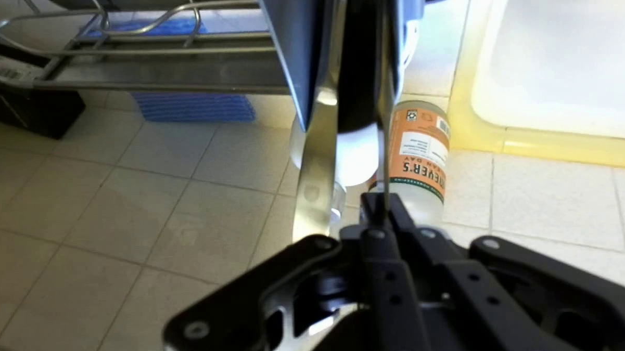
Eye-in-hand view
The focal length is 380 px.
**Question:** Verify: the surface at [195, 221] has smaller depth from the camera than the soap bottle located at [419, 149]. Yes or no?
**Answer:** No.

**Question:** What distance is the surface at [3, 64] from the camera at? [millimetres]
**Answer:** 446 millimetres.

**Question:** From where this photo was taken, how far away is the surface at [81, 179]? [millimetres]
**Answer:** 462 millimetres.

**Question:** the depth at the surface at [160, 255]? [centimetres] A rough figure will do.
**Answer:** 39 centimetres.

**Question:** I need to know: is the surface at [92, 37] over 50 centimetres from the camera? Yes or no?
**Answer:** No.

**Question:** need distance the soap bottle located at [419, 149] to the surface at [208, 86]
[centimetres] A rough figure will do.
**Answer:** 19 centimetres.

